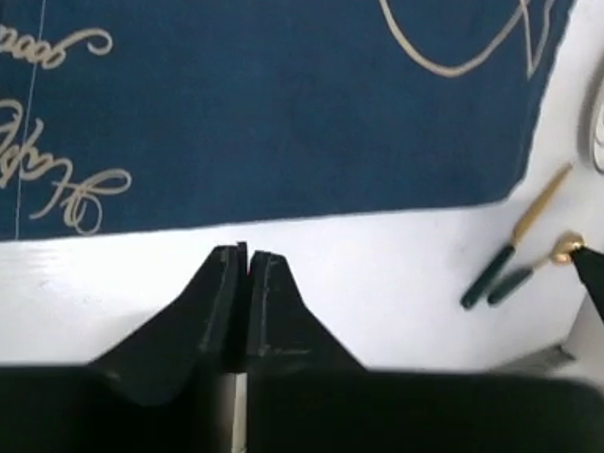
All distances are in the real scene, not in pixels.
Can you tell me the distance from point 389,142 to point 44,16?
0.832 ft

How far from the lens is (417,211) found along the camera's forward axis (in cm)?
49.9

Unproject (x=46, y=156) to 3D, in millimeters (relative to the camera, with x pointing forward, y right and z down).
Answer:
(274, -116, -32)

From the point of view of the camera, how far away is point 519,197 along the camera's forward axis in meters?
0.612

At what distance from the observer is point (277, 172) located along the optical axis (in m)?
0.374

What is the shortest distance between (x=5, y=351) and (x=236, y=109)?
173 millimetres

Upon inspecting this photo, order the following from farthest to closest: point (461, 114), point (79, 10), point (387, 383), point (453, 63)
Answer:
point (461, 114) > point (453, 63) > point (79, 10) > point (387, 383)

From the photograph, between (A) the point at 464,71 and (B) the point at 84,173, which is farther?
(A) the point at 464,71

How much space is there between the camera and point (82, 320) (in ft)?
1.074

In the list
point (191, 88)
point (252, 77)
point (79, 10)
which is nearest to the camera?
point (79, 10)

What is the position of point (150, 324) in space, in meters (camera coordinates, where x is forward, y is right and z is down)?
(0.097, -0.024, 0.015)

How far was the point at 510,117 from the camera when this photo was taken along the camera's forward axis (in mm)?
530

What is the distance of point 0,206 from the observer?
0.880 ft

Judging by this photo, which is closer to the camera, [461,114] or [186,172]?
[186,172]

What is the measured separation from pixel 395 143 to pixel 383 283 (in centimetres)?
12.6

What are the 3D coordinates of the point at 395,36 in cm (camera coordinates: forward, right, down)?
(39.5, 6.0, -12.2)

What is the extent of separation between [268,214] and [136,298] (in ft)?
0.311

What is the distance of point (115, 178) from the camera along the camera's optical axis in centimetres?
30.3

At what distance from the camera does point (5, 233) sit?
10.82 inches

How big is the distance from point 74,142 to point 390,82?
218mm

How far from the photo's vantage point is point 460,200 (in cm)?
52.7

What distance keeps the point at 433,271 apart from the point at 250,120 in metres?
0.275

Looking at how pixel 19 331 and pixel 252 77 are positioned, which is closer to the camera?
pixel 19 331
